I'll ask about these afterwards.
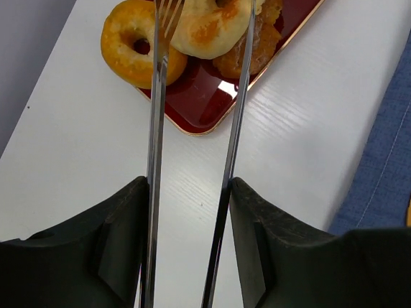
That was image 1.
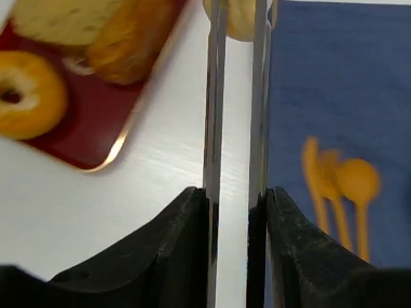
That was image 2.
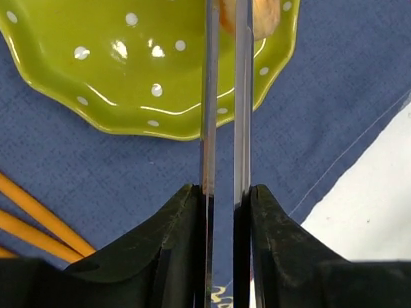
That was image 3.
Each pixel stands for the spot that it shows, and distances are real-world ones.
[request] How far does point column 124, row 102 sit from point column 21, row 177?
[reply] about 7.5 cm
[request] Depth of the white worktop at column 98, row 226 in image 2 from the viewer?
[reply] about 43.1 cm
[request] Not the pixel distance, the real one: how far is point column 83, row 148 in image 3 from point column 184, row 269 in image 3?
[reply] about 18.5 cm
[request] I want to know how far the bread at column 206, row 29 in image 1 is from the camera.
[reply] about 21.8 cm
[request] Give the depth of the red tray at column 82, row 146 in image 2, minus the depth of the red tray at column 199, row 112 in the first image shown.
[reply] 14.0 cm
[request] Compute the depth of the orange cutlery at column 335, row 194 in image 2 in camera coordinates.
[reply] about 40.3 cm
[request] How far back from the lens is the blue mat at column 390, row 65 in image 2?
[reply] about 41.8 cm
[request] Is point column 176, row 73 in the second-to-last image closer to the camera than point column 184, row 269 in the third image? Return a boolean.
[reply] false
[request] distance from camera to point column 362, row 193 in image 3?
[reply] about 33.3 cm
